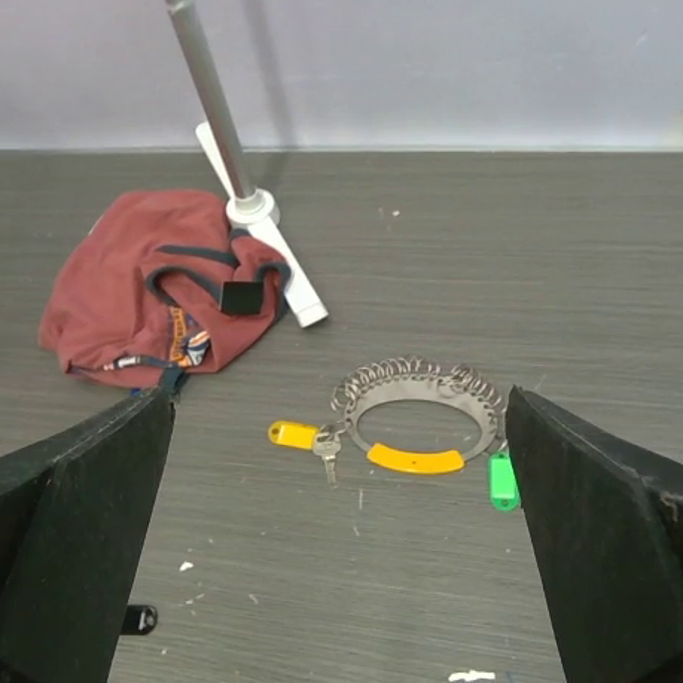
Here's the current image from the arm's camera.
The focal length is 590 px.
Scanning the image from left to right, is the green-tagged key located at (x=506, y=500) passed before the yellow key located at (x=284, y=433)?
Answer: no
Would a block dropped immediately to the image-right of the yellow key located at (x=284, y=433) crowd the space between the yellow key located at (x=284, y=433) and the green-tagged key located at (x=506, y=500)?
Answer: yes
